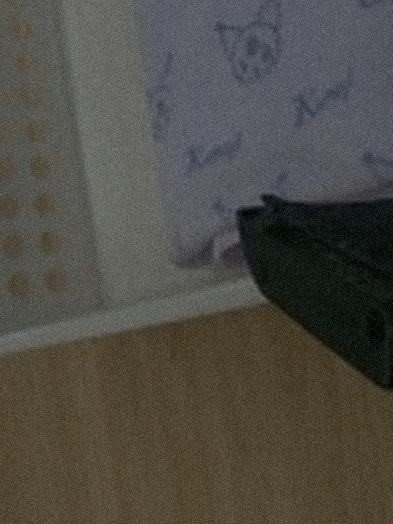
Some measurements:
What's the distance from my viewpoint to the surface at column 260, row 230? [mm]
95
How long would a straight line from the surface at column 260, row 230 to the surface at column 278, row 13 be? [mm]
143
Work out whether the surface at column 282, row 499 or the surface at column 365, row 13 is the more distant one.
surface at column 282, row 499
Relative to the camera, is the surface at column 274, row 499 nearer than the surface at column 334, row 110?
no
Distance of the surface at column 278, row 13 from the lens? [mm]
220
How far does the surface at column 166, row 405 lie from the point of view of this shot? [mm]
322
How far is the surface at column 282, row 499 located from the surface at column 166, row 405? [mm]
58
